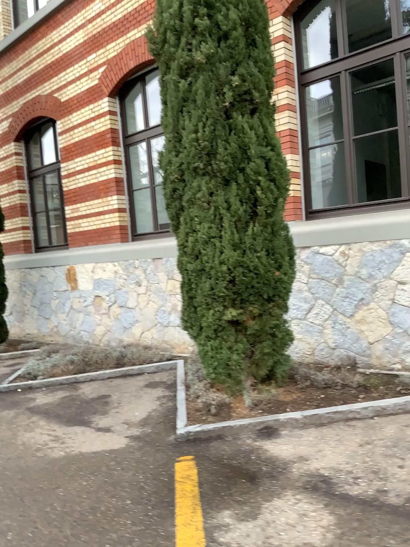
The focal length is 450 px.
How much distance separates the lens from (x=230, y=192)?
3703 millimetres

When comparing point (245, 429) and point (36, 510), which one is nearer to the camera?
point (36, 510)

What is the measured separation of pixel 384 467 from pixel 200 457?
4.01ft

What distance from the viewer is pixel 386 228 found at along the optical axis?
4.48 m

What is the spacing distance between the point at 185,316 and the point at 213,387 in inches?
26.8

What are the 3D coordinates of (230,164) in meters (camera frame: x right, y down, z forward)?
(0.21, -0.83, 3.68)

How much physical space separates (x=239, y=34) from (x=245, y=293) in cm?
210

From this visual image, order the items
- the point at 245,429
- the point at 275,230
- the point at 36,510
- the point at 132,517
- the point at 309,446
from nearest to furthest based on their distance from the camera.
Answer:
the point at 132,517
the point at 36,510
the point at 309,446
the point at 245,429
the point at 275,230

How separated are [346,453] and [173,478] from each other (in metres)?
1.17

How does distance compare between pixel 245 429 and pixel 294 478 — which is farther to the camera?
pixel 245 429

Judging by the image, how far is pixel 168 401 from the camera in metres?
4.50

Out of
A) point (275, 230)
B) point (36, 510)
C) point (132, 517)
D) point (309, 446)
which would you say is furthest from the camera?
point (275, 230)

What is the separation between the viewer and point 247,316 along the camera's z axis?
12.8 feet

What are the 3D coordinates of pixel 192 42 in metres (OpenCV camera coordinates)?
(-0.09, -1.78, 3.59)

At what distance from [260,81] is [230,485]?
3048 millimetres

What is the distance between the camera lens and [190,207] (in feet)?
12.5

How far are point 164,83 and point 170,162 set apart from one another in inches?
25.0

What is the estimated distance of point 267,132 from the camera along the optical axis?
12.5 ft

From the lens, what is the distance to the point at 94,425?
161 inches

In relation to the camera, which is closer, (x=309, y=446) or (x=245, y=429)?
(x=309, y=446)

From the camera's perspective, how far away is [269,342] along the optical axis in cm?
402

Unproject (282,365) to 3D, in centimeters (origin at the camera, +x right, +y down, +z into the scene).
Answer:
(71, 89, 414)

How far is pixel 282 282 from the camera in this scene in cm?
398
